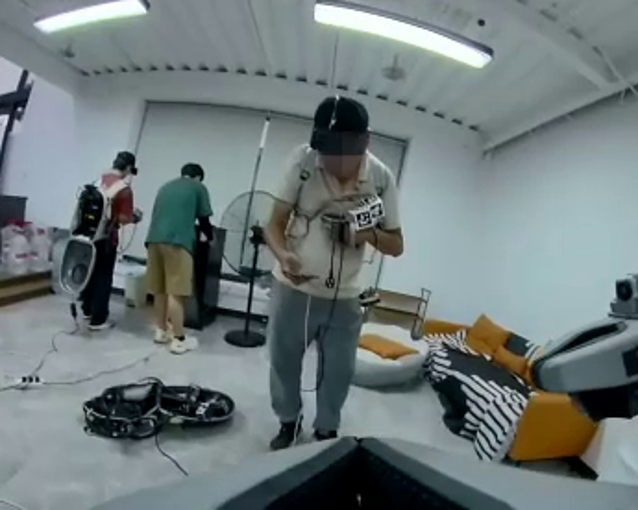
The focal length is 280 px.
3D dist the surface at column 535, row 431 to the person at column 331, row 278	4.7 feet
line length the surface at column 209, row 63 to the surface at column 500, row 442	15.4 feet
relative depth the surface at column 400, row 292 wrt the person at column 331, row 278	7.8 feet
more remote of the surface at column 402, row 398 and the surface at column 209, row 63	the surface at column 209, row 63
depth at the surface at column 500, row 442	3.8 feet
range delta the surface at column 150, row 159 minus the surface at column 535, row 431	8.6 feet
